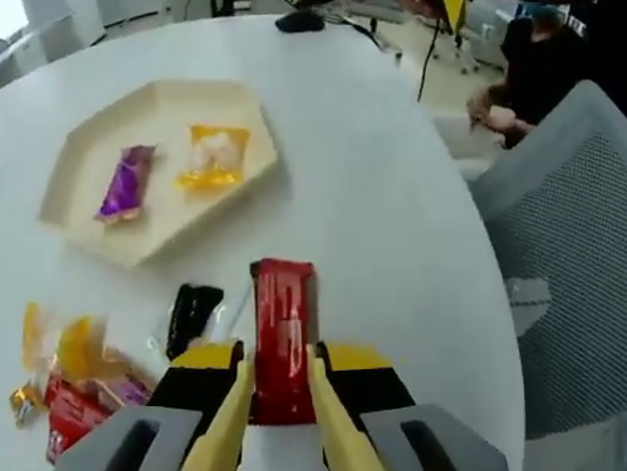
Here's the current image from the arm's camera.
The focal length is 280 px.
Along the camera's viewing axis, the red snack bar seen at (282, 324) is 0.144 m out.
From the lens, the cream hexagonal tray seen at (85, 205) is about 0.178 m away.
In this photo, of the yellow packet seen at (213, 160) and the spot at pixel (290, 66), the one closer to the camera is the yellow packet seen at (213, 160).
